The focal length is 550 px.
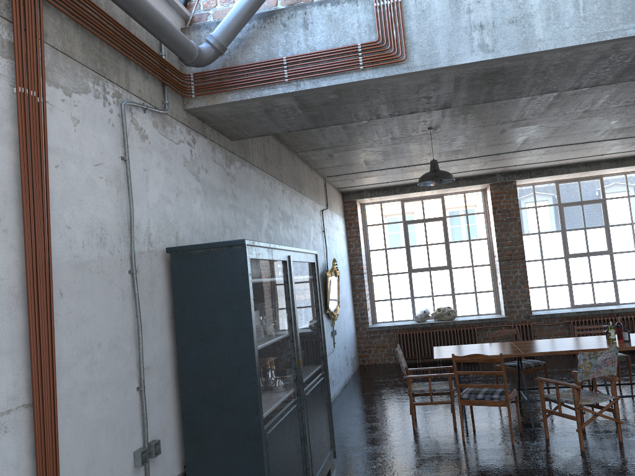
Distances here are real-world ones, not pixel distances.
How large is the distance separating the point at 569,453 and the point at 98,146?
5.24 metres

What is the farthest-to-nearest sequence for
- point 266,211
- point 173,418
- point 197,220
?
point 266,211, point 197,220, point 173,418

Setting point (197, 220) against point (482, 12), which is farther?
point (197, 220)

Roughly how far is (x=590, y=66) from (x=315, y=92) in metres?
2.14

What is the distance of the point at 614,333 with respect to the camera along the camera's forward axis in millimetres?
6743

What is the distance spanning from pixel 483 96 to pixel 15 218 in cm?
380

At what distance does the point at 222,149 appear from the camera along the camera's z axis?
16.9ft

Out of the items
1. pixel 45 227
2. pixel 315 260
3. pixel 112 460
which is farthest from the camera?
pixel 315 260

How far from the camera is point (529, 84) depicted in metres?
4.55

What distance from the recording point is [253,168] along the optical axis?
602 cm

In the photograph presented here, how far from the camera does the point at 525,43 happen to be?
3.86 metres

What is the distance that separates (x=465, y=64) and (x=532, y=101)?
318cm

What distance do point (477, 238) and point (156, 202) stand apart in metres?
10.1

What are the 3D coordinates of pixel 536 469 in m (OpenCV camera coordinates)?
(2.07, 2.20, 5.22)

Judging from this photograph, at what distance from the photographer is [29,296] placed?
242 cm

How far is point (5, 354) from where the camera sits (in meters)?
2.31

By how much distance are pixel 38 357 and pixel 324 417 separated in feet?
11.6

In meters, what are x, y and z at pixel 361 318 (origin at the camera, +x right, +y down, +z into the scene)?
(0.99, 1.80, 12.32)

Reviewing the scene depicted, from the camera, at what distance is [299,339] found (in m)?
4.82

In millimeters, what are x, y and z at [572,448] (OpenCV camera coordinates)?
(2642, 2180, 5694)

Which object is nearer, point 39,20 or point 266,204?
point 39,20

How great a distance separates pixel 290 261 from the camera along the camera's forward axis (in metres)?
4.76

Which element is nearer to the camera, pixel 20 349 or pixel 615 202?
pixel 20 349
